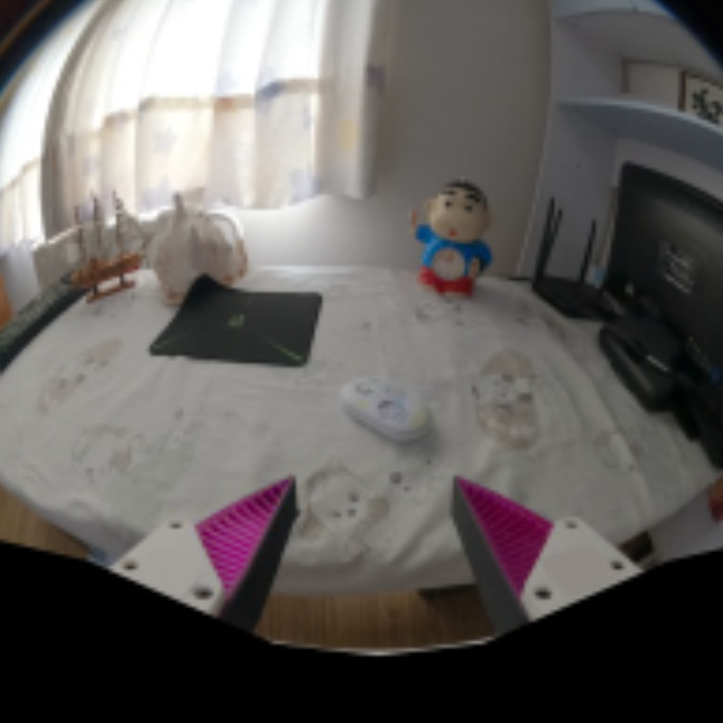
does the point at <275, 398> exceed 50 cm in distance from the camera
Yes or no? No
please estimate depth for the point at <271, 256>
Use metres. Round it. Approximately 0.92 m.
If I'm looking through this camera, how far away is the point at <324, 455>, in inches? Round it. 12 in or so.
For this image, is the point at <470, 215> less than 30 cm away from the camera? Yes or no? No
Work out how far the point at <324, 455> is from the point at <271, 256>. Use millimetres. 771 mm or so.
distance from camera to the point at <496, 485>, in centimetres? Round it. Looks like 29 cm.
